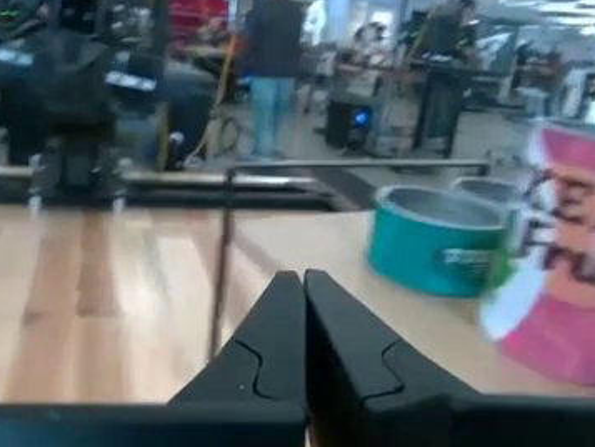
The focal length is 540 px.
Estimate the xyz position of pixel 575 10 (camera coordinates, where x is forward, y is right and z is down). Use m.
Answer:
(4.581, 2.256, -1.739)

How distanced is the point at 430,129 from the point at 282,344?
4.838m

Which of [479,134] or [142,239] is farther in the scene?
[479,134]

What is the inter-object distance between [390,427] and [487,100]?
510.1 cm

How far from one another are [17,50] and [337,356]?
541mm

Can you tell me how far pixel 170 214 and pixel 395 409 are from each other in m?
0.684

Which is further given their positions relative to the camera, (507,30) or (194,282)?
(507,30)

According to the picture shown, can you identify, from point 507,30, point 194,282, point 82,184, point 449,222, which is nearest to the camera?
point 449,222

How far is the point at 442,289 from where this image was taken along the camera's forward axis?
24.9 centimetres

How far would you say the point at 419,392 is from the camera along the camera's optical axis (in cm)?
6.2

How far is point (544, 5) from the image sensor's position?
4.585 metres

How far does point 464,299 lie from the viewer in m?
0.249

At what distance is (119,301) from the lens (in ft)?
1.598

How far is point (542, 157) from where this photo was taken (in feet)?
0.636

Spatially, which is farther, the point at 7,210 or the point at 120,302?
the point at 7,210

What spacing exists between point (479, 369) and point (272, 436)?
0.588 feet

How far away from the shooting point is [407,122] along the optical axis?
15.890 feet

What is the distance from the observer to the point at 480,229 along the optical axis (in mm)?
242

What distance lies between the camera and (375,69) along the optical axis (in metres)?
4.728

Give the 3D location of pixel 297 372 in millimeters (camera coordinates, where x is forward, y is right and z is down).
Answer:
(67, 0, 18)

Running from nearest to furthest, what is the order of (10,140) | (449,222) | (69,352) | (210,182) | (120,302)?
(449,222), (69,352), (120,302), (210,182), (10,140)

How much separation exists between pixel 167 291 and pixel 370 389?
480 millimetres

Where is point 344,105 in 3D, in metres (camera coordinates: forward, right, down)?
(4.640, 0.385, -1.001)
